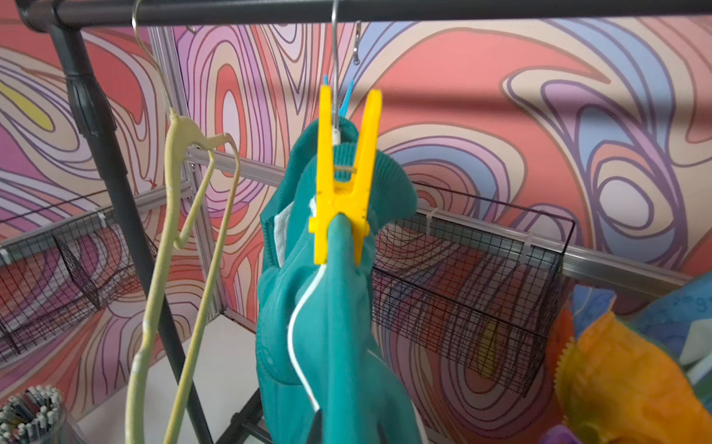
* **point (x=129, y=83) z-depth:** 0.66 m.
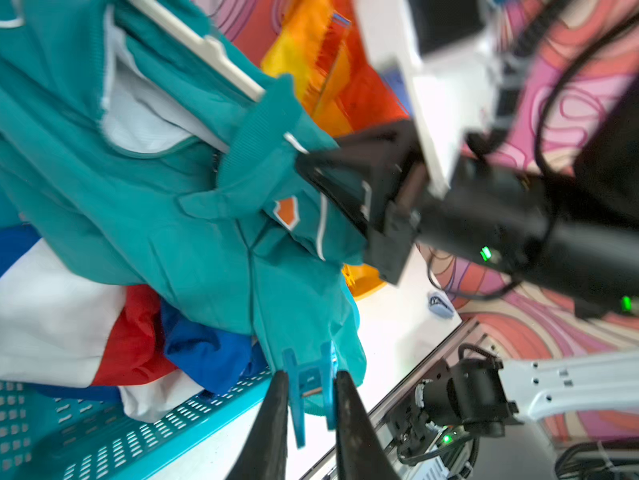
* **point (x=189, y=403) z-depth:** 0.25 m.
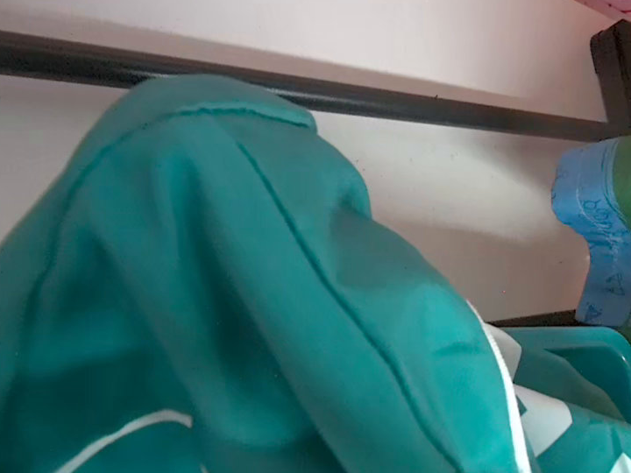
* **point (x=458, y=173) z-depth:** 0.45 m.
